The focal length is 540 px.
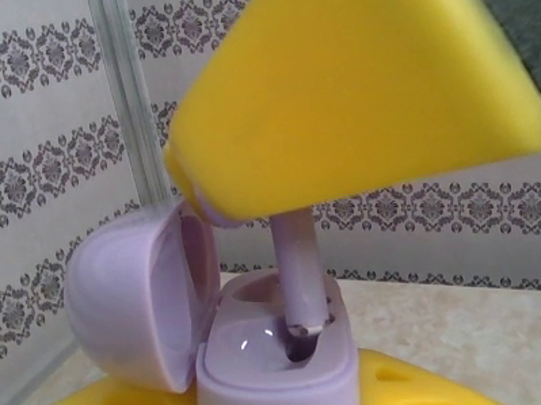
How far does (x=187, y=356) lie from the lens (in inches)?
2.68

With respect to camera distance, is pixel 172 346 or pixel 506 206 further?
pixel 506 206

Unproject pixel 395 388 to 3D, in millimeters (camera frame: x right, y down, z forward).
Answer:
(17, 25, 71)

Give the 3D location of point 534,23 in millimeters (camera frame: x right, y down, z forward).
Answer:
(25, -17, 50)

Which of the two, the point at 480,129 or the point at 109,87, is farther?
the point at 109,87

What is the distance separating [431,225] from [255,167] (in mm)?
679

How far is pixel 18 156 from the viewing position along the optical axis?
0.62 m

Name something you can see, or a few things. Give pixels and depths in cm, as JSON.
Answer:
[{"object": "charging case", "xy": [270, 396], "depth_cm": 5.7}, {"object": "lid", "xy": [133, 293], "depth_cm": 6.0}]

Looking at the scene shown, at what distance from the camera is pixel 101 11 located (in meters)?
0.72

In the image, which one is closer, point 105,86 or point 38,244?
point 38,244

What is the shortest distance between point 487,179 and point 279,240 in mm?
640

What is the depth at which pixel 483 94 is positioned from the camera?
4.9 cm

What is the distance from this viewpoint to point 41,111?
0.65 metres

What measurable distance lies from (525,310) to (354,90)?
611 millimetres

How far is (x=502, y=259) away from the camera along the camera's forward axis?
0.69m

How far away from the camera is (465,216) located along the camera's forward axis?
68.1 cm

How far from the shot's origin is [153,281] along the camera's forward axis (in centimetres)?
6.3

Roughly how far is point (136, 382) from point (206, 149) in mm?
29
